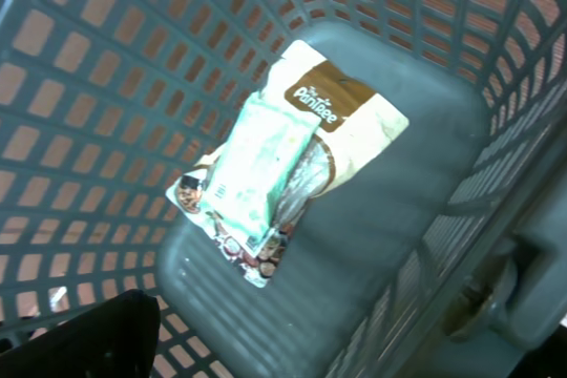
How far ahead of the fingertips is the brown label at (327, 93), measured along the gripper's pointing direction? 0.264 m ahead.
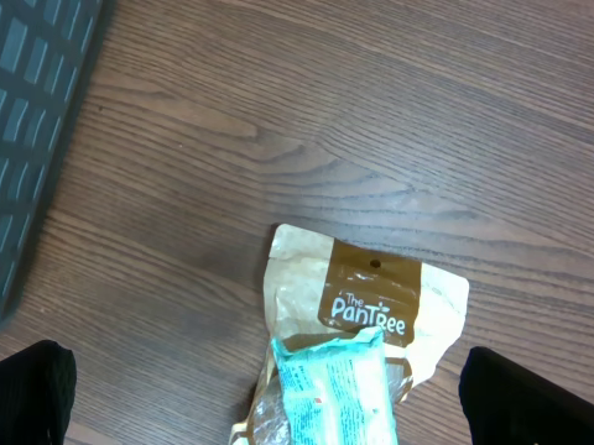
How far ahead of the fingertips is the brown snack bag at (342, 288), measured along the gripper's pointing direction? 0.166 m ahead.
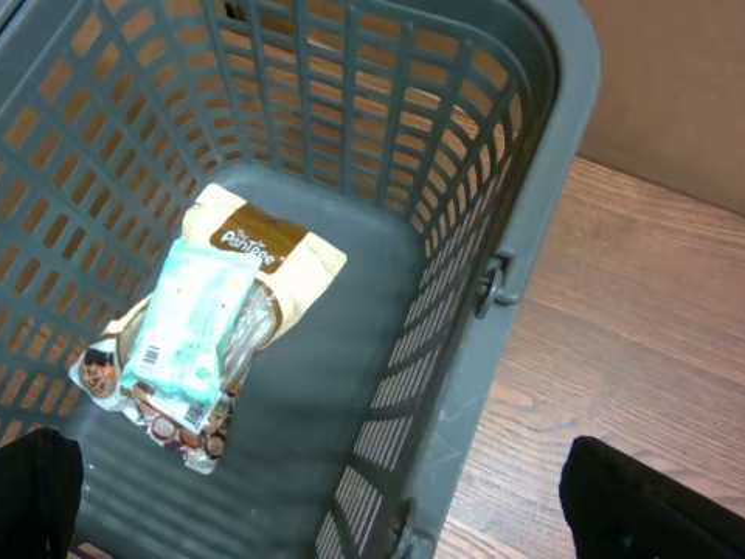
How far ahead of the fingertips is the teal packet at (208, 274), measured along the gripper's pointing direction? 0.305 m ahead.
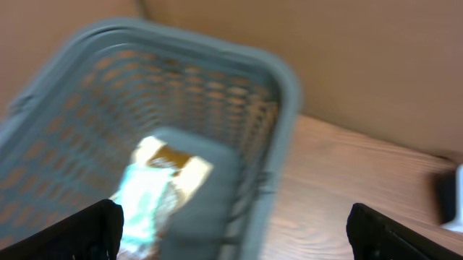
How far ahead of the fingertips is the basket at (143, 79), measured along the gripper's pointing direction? 0.318 m ahead.
